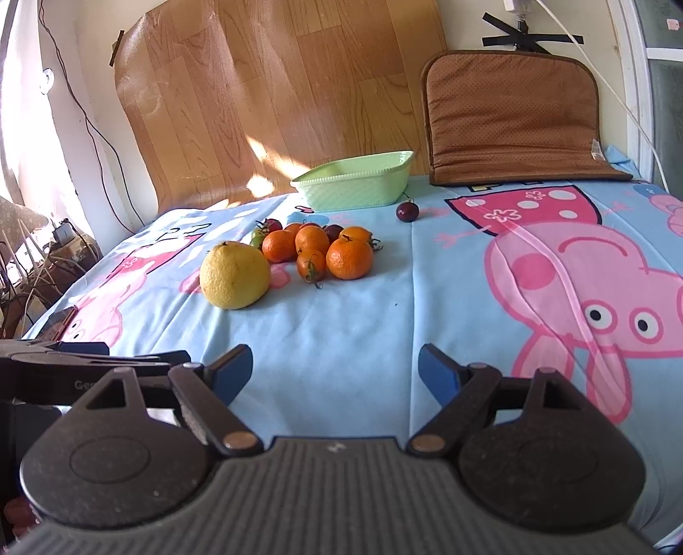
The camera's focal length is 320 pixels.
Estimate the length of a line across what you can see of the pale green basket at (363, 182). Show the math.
Physical span: about 15.7 cm
Edge pixels: (299, 191), (408, 175)
Span in pixels = sqrt((408 - 299)^2 + (191 - 175)^2) = 110 px
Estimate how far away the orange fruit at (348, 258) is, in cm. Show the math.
Physical span: about 4.0 cm
Edge pixels: (327, 253), (372, 264)
Span in pixels = sqrt((372 - 327)^2 + (264 - 253)^2) = 46 px
Distance = focal length * physical span / span in pixels = 320 * 4.0 / 46 = 27.8 cm
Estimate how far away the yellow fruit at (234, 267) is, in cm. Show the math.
Physical span: about 5.9 cm
Edge pixels: (234, 241), (234, 308)
Span in pixels = 308 - 241 = 67 px
Distance = focal length * physical span / span in pixels = 320 * 5.9 / 67 = 28.2 cm
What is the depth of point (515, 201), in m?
0.342
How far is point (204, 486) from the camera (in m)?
0.043
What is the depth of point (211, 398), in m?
0.072
